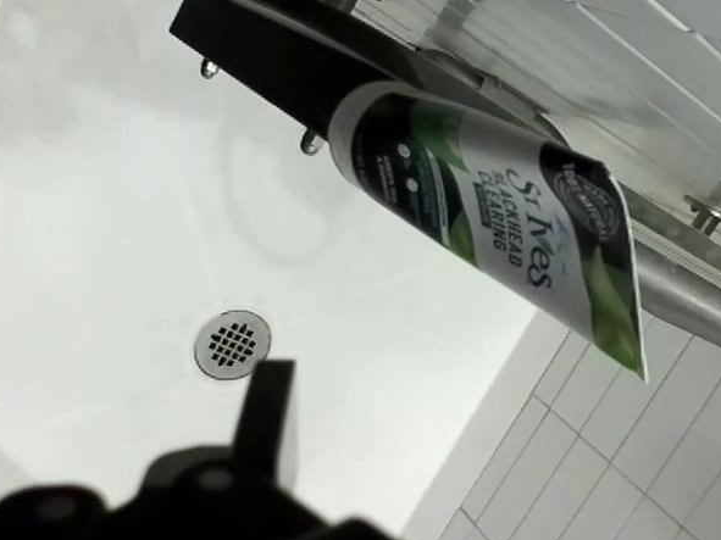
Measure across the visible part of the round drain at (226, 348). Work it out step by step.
Real span ≈ 11.8 cm
Endpoints: (203, 373), (259, 316)
Apparent span = √((259 - 203)² + (373 - 316)²) = 80 px
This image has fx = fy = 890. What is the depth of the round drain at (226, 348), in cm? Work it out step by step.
Depth = focal length · real span / apparent span = 890 · 11.8 / 80 = 131.3 cm
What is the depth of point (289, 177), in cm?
126.9
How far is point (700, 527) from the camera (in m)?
1.179
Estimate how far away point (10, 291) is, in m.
1.143
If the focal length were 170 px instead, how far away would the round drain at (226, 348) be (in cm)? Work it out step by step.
Depth = focal length · real span / apparent span = 170 · 11.8 / 80 = 25.1 cm
